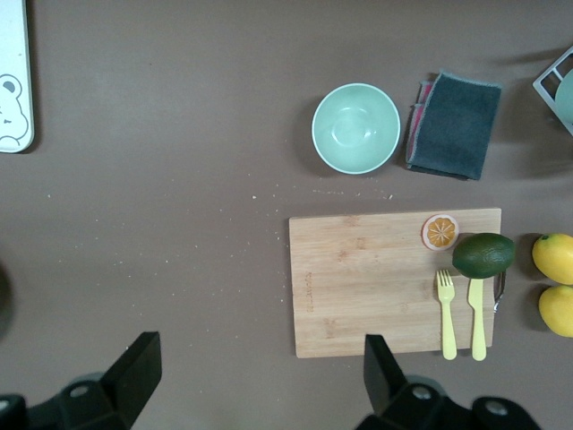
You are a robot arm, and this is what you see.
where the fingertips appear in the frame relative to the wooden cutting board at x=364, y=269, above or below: below
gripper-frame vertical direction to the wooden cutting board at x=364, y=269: down
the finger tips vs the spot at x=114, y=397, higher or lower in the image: higher
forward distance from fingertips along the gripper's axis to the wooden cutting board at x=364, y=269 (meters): 0.37
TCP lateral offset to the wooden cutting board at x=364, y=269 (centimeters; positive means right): 13
